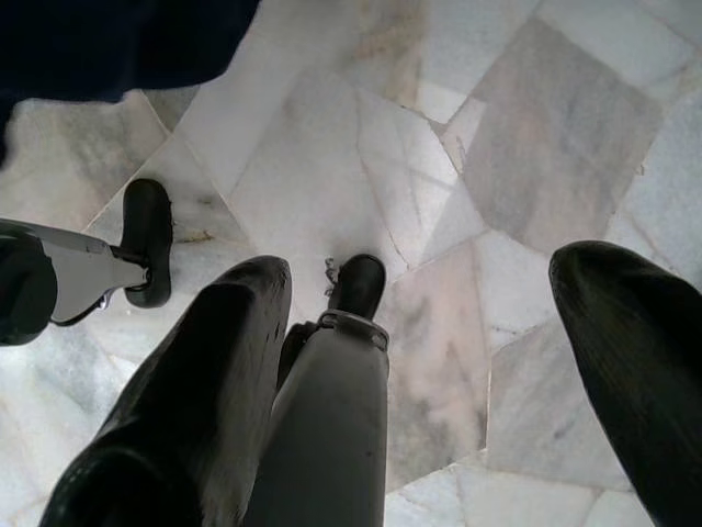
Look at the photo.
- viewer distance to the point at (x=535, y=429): 68.1 cm.
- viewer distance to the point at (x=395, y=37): 60.7 cm.
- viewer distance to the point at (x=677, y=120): 61.2 cm.
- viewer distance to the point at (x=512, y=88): 61.3 cm.
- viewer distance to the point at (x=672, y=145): 61.8 cm.
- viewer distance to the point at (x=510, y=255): 64.3 cm.
